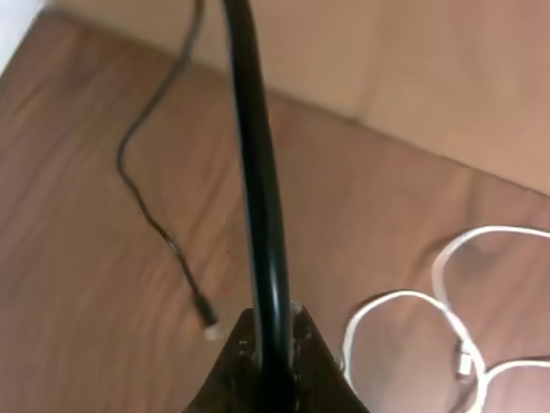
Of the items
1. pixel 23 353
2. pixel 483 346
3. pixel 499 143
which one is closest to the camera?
pixel 499 143

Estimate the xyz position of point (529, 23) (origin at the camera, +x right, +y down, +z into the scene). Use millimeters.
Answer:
(134, -97, 229)

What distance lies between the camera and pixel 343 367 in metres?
0.40

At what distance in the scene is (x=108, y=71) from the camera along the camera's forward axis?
1.607 feet

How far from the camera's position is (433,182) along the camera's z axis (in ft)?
1.40

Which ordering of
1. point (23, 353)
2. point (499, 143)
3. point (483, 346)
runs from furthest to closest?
point (23, 353) → point (483, 346) → point (499, 143)

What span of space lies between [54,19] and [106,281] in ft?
1.07

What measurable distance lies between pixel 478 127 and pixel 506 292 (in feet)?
0.51

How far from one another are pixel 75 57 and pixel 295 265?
1.150ft

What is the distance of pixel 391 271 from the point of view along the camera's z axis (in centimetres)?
41.4

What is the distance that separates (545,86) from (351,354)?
26.6 centimetres

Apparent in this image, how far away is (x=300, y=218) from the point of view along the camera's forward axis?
1.420 feet

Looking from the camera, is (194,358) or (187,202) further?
(187,202)

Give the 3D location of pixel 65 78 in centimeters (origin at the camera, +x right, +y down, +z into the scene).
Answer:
(-24.3, -14.8, 49.4)

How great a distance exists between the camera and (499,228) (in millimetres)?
411

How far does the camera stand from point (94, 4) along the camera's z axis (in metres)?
0.46

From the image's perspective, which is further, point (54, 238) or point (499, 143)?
point (54, 238)

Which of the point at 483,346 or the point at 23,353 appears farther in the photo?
the point at 23,353

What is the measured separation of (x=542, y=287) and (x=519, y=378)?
3.26 inches

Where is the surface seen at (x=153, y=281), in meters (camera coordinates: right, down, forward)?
(-0.121, 0.075, 0.436)

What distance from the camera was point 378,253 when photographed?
0.42 meters

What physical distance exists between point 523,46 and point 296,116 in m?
0.24

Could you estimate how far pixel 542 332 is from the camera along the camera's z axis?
39.0 cm
